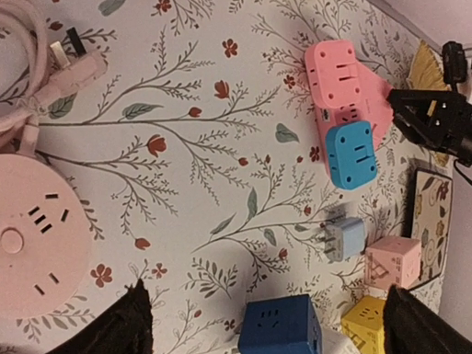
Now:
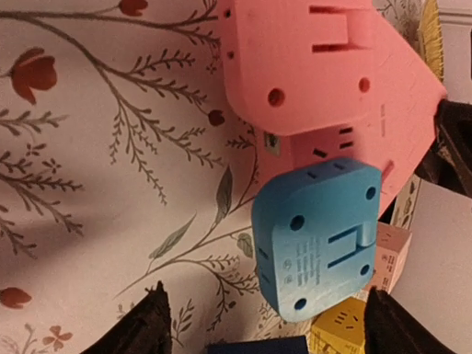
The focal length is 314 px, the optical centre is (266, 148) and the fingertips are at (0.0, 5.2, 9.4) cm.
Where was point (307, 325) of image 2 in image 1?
[337, 317]
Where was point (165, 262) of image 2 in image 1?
[219, 237]
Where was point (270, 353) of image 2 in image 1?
[284, 303]
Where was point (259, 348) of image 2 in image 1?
[278, 302]
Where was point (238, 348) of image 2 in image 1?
[265, 302]
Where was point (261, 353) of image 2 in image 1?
[279, 304]
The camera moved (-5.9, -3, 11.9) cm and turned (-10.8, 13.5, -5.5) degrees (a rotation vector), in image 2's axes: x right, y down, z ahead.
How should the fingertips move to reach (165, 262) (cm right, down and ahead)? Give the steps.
Match in image 1: (219, 237)
Lens distortion: significant, but it mostly cancels in the depth
With the camera's turn undone = (219, 237) rotated by (10.8, -13.5, 5.5) degrees = (136, 171)
Disparity in y = 171 - 262 = -91 px
Pixels from centre = 171 - 148 = 23 px
Depth = (focal length * move down - pixels from centre * move ahead) / disparity = (314 * (-3) - 23 * 11.9) / (-91) = (-942 - 273.7) / (-91) = -1215.7 / (-91) = 13.4 cm
Right of the camera ~ -4.7 cm
Down from the camera ~ 5.3 cm
From the fingertips = (right, down, depth) - fingertips = (-4.7, 5.3, 13.4) - (0.0, 5.2, 9.4) = (-4.7, 0.1, 4.0) cm
Would the fingertips close on that exact spot? no
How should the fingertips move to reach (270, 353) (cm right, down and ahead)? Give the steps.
Match in image 1: (284, 303)
Lens distortion: too large to triangulate
Depth by eye ~ 15.2 cm
Right of the camera ~ 0.2 cm
Down from the camera ~ 11.6 cm
From the fingertips = (right, down, depth) - fingertips = (0.2, 11.6, 15.2) - (0.0, 5.2, 9.4) = (0.2, 6.4, 5.8) cm
Would the fingertips close on that exact spot? no
